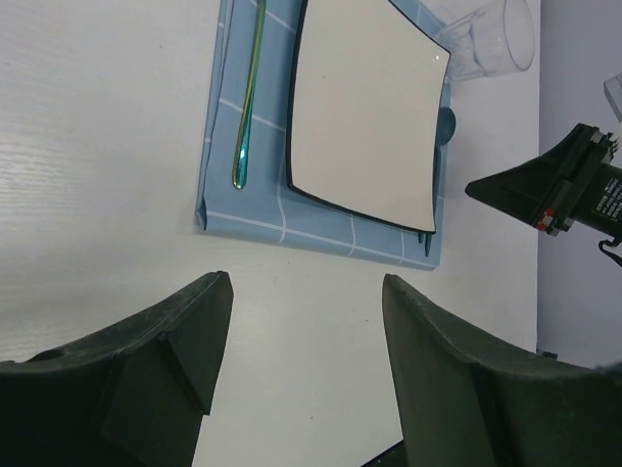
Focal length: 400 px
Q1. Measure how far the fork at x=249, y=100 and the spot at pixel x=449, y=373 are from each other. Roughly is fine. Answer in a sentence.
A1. The distance from the fork at x=249, y=100 to the spot at pixel x=449, y=373 is 26 cm.

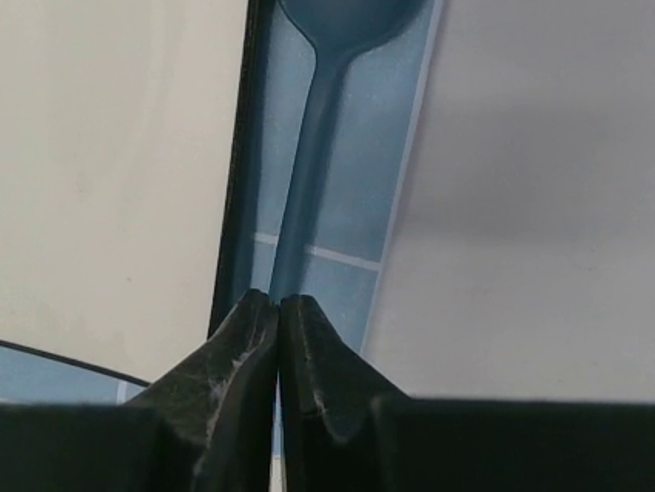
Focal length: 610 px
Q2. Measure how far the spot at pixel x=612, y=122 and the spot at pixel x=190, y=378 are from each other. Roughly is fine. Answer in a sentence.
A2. The distance from the spot at pixel x=612, y=122 to the spot at pixel x=190, y=378 is 14 cm.

